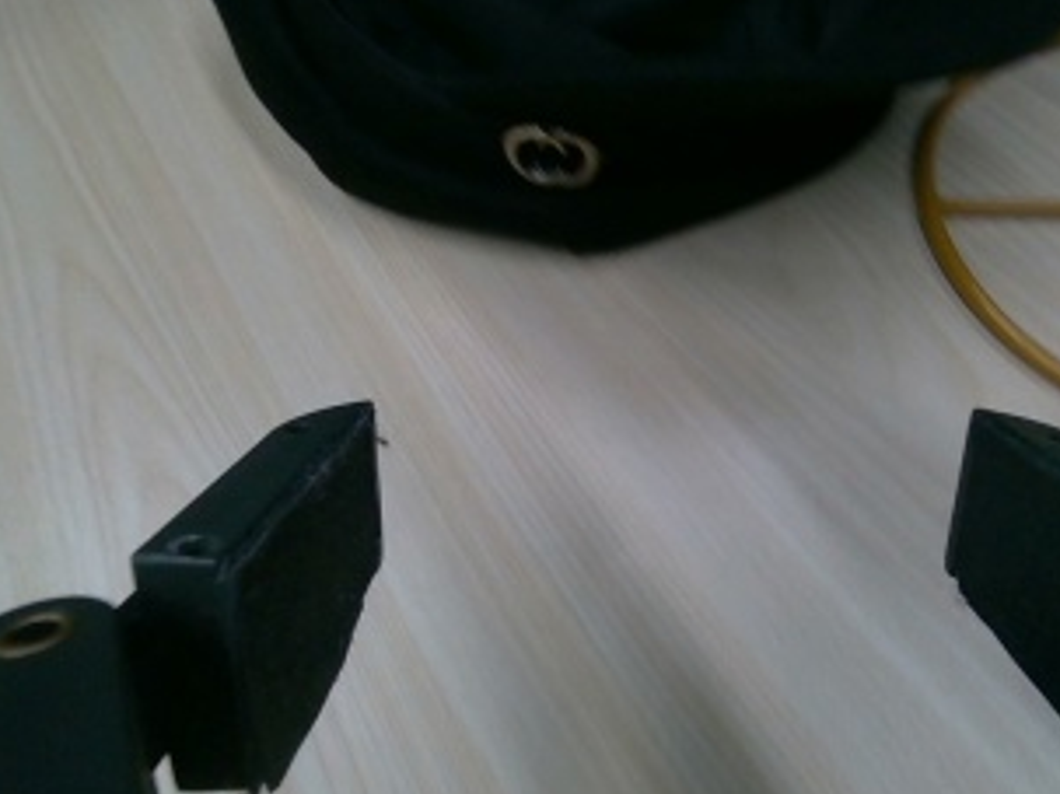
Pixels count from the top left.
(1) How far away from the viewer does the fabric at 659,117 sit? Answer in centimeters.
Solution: 18.7 centimeters
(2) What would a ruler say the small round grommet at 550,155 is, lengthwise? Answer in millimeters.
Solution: 25 millimeters
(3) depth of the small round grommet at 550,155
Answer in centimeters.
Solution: 19.3 centimeters
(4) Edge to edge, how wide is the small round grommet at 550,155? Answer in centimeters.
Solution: 1.5 centimeters
